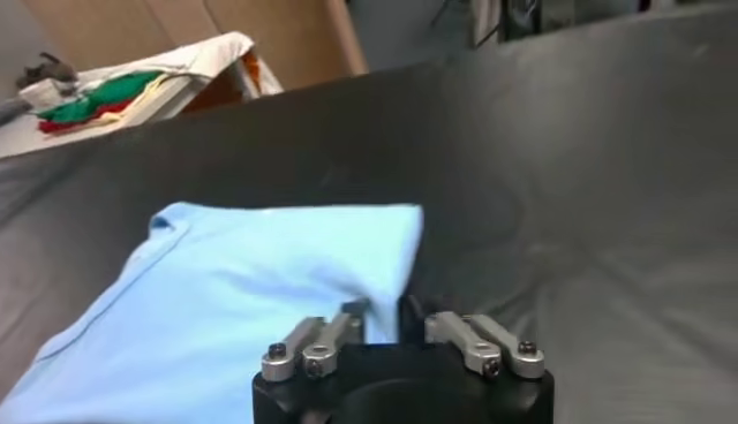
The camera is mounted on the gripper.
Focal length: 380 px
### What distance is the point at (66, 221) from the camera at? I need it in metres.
0.512 m

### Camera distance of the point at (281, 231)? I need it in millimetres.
319 mm

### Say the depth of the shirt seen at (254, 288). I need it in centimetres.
28.4 cm

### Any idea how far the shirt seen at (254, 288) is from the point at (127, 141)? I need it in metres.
0.587 m

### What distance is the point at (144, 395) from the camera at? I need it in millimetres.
247 mm

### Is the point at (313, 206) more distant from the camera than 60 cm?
no

